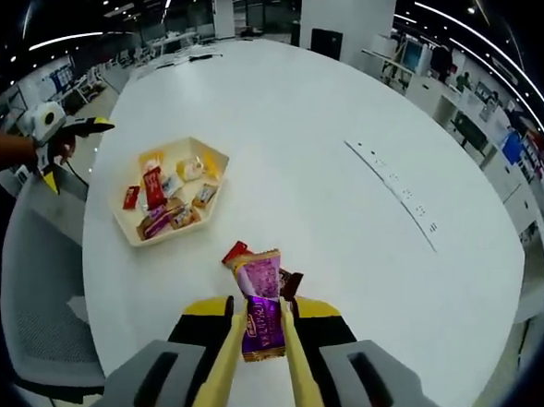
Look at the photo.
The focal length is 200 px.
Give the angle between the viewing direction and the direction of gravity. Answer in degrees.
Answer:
34 degrees.
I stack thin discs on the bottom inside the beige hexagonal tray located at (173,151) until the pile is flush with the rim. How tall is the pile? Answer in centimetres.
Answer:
2.6 centimetres.
